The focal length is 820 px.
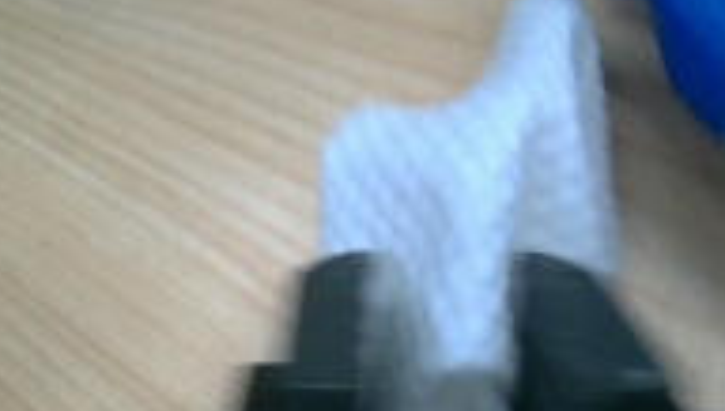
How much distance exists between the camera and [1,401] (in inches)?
5.96

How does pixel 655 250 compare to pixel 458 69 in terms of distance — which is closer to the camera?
pixel 655 250

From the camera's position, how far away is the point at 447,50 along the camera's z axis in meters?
0.178

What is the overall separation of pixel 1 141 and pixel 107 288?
59mm

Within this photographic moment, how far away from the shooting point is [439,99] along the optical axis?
0.557 ft

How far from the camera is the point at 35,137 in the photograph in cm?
19.4

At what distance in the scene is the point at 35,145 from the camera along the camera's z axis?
7.56 inches

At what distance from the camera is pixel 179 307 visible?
0.155 m

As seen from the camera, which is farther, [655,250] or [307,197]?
[307,197]

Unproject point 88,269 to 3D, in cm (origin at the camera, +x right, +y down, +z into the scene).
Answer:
(-5.5, 1.3, 16.6)

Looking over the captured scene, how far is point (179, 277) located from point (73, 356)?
0.081 ft

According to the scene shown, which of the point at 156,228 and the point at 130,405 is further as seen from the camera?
the point at 156,228

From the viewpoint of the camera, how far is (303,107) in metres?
0.178

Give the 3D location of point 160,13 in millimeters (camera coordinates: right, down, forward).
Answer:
(-51, -48, 211)

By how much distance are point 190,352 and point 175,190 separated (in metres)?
0.040

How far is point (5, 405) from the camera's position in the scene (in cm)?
15.1

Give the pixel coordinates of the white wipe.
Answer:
(485, 216)

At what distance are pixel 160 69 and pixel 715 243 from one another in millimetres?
129
